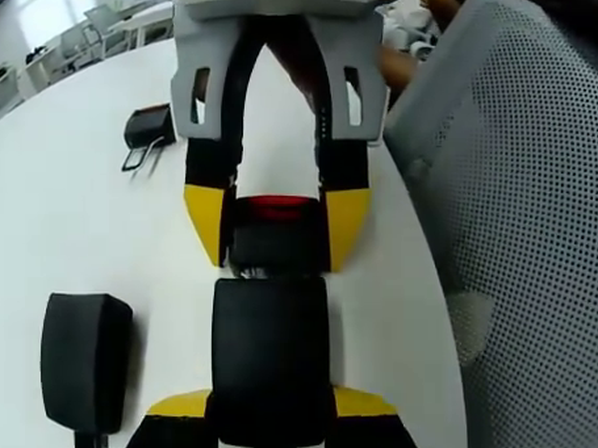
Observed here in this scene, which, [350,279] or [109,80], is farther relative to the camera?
[109,80]

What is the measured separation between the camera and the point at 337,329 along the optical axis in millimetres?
136

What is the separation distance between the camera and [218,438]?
0.276ft

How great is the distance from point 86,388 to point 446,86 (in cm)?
30.9

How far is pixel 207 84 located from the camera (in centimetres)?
12.2

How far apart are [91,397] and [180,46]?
0.580ft

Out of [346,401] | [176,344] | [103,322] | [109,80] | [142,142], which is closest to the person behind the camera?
[346,401]

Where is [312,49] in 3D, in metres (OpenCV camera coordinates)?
(0.008, -0.082, 0.113)

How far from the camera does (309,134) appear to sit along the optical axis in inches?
9.01

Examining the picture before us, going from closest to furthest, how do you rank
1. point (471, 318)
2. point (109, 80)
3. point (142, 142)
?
point (471, 318)
point (142, 142)
point (109, 80)

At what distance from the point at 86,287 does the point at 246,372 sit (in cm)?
12.6

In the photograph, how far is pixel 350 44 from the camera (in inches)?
4.08

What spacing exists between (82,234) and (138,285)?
7.5cm

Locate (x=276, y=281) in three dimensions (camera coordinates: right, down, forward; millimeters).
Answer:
(-9, 25, 117)

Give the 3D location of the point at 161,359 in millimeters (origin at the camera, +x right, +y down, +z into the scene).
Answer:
(-71, 70, 119)

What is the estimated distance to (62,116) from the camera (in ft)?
0.938

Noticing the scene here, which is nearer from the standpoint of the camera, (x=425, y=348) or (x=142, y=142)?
(x=425, y=348)

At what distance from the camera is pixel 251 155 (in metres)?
0.210

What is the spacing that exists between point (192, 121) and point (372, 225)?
0.402 feet

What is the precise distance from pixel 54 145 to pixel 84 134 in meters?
0.054

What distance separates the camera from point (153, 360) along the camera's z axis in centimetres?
11.8

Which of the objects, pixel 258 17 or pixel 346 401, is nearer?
pixel 346 401

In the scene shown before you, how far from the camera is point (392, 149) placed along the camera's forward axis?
25.0 centimetres
